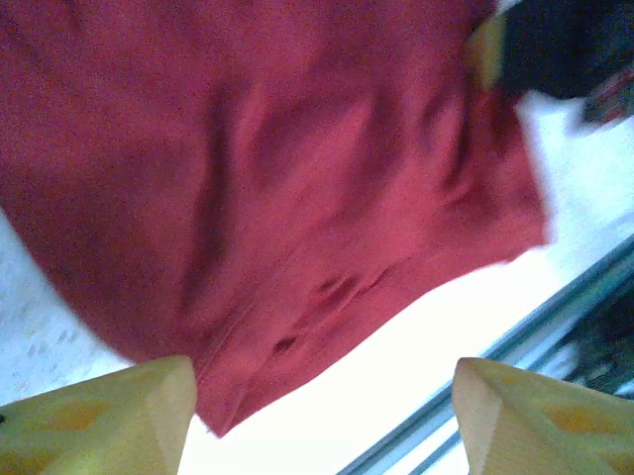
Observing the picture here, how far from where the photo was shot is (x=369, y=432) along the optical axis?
204 millimetres

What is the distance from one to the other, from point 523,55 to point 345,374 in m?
0.184

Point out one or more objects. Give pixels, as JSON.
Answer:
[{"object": "inside-out t-shirt", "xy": [297, 168]}]

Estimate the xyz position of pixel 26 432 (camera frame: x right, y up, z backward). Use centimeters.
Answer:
(-4.6, -3.1, -6.0)

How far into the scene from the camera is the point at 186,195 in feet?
0.520

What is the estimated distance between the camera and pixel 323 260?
0.182m

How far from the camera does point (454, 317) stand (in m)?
0.242

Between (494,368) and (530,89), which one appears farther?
(530,89)

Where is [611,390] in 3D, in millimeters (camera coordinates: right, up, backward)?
(251, -131, -324)

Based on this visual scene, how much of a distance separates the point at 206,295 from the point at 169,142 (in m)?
0.064

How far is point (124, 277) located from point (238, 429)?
84 millimetres

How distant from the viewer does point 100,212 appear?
14.3cm

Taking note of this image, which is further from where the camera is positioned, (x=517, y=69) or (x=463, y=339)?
(x=463, y=339)

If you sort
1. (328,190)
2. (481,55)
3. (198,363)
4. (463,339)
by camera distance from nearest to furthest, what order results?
(198,363) < (328,190) < (481,55) < (463,339)

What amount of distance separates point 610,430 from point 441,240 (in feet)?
0.498

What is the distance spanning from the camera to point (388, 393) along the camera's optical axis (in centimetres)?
21.3

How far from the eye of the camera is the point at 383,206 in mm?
180

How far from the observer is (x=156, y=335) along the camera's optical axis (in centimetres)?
15.1
